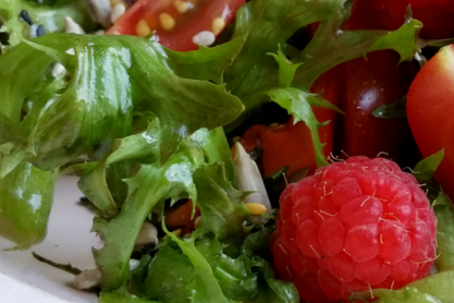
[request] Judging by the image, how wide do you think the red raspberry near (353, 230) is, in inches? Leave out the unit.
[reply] 0.8
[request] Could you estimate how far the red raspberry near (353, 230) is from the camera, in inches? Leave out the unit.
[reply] 6.1
